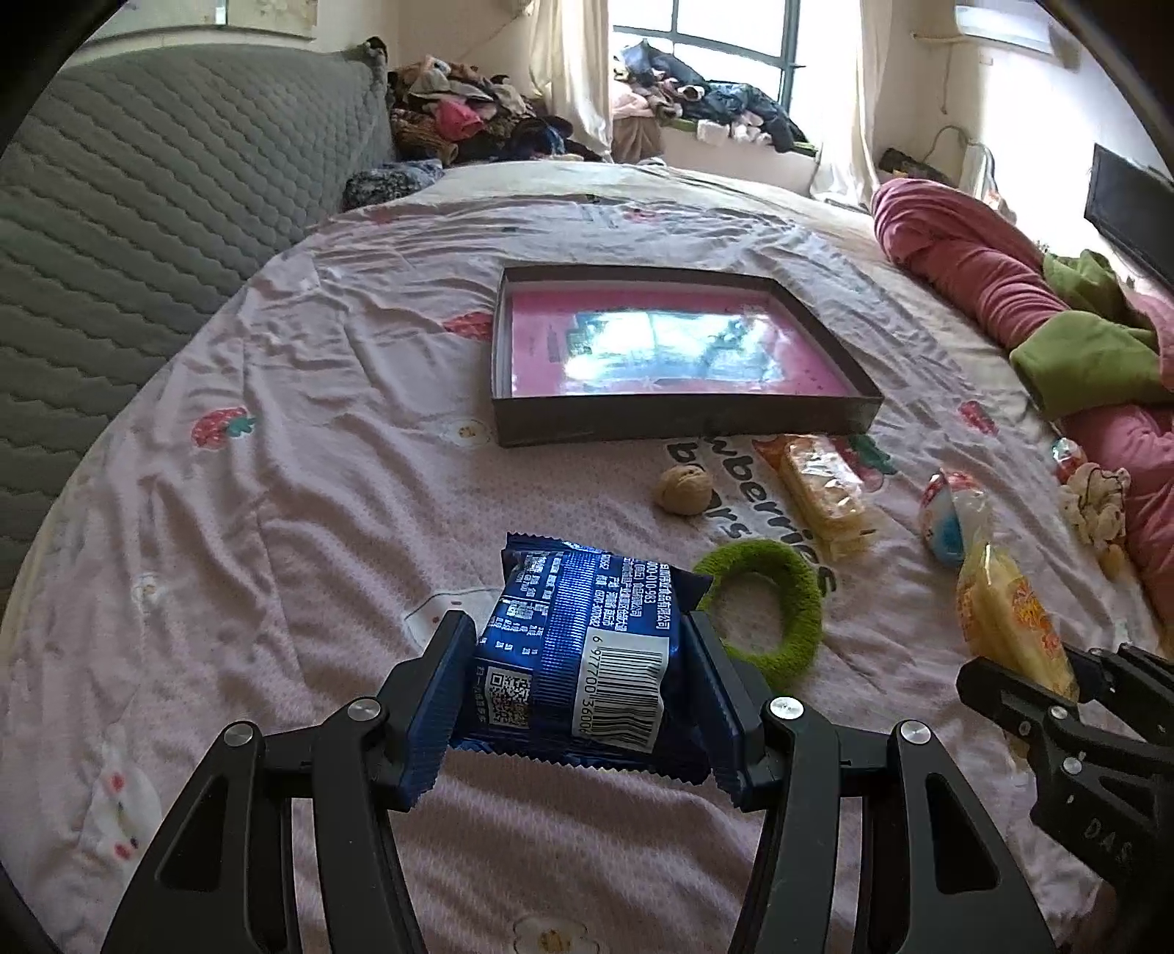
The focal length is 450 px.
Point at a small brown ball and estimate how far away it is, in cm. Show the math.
Location: (682, 492)
Endpoints: (657, 481), (711, 496)
Apparent size = √((711 - 657)² + (496 - 481)²) = 56 px
Real size ≈ 3.2 cm
Distance = focal length × real size / apparent size = 450 × 3.2 / 56 = 25.7 cm
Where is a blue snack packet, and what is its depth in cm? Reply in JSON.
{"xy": [577, 674], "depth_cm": 10.3}
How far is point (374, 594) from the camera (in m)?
0.200
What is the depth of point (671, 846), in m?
0.130
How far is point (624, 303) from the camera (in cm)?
41.8
